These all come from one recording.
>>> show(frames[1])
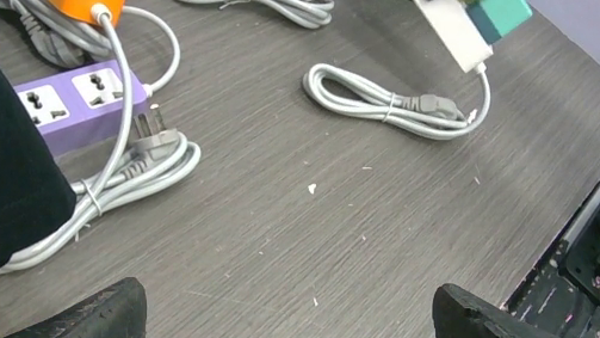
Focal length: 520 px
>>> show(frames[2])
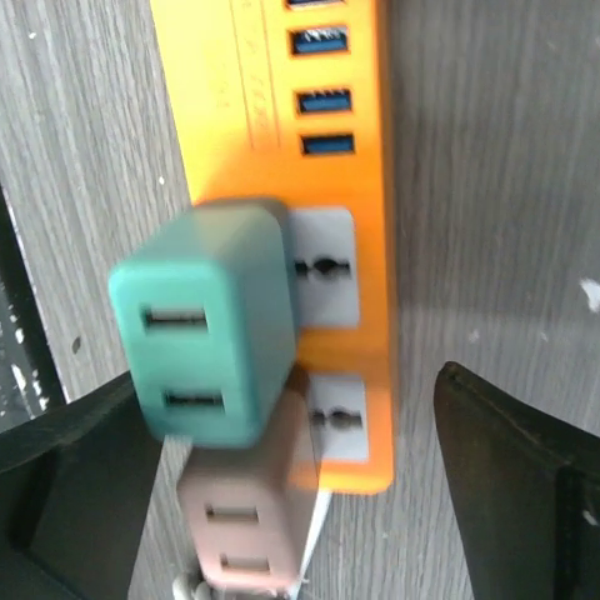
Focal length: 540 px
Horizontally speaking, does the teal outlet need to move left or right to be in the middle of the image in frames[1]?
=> Left.
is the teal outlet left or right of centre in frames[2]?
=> Left.
